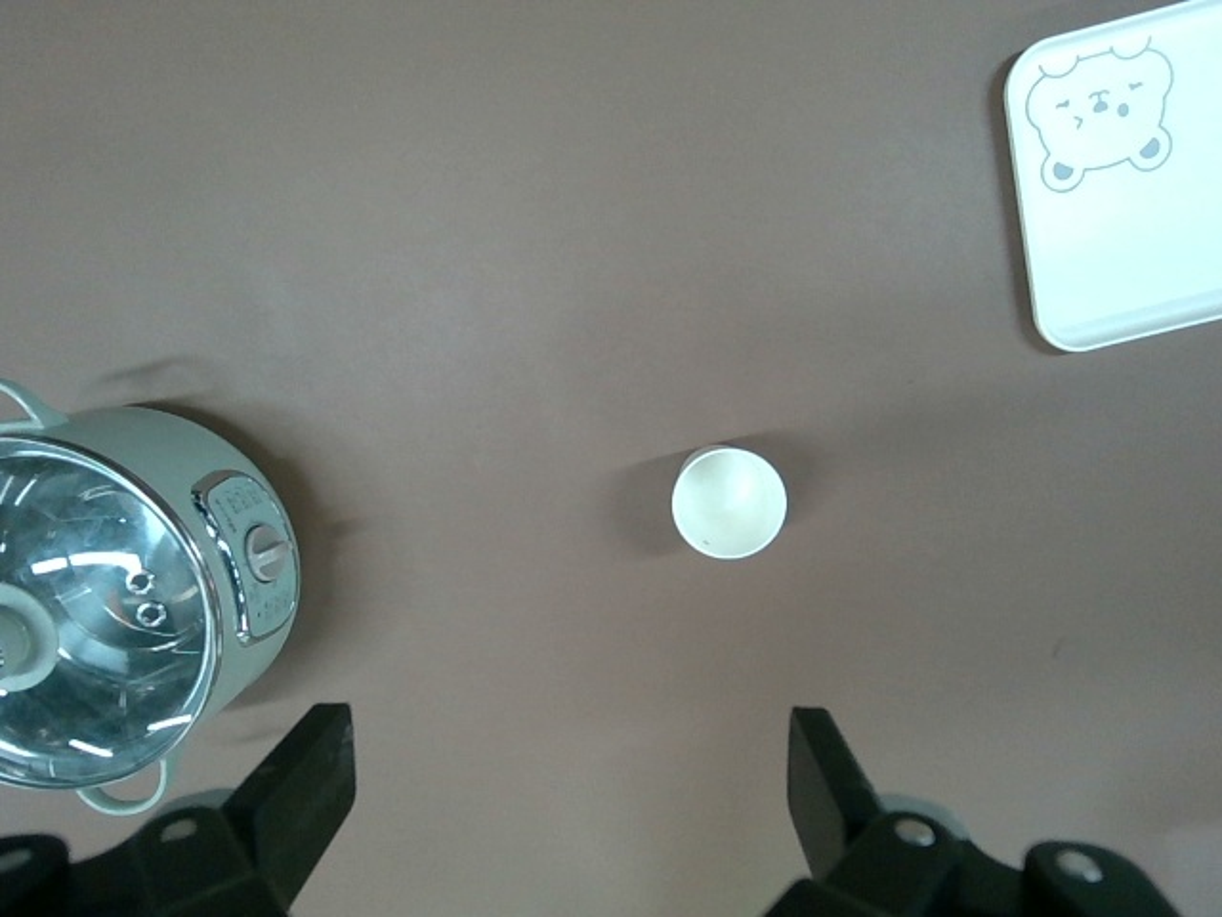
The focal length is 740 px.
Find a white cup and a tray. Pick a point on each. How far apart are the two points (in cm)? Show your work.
White cup: pixel (728, 501), depth ≈ 55.8 cm
Tray: pixel (1114, 106), depth ≈ 52.6 cm
Gap across the image ≈ 39.4 cm
Depth gap = 55.8 − 52.6 = 3.2 cm
Total distance = √(gap across the image² + depth gap²) = √(39.4² + 3.2²) = 39.5 cm
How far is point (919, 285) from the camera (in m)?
0.554
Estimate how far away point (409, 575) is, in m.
0.606
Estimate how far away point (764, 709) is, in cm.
62.0
